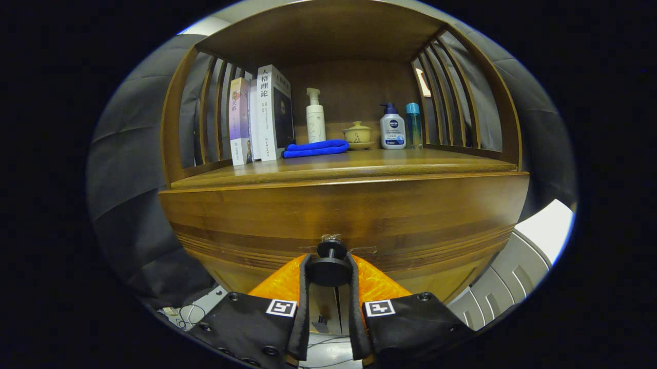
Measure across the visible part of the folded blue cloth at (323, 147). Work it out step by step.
Physical size ≈ 13.4 cm
Edges: (283, 152), (349, 145)
Size in pixels = √((349 − 283)² + (152 − 145)²) = 66 px
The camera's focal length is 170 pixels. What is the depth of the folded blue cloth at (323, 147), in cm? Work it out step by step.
Depth = focal length × physical size ÷ size in pixels = 170 × 13.4 ÷ 66 = 34.5 cm
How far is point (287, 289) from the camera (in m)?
0.084
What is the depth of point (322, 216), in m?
0.151
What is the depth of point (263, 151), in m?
0.319
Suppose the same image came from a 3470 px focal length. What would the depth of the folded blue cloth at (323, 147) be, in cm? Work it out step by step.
Depth = focal length × physical size ÷ size in pixels = 3470 × 13.4 ÷ 66 = 704.5 cm
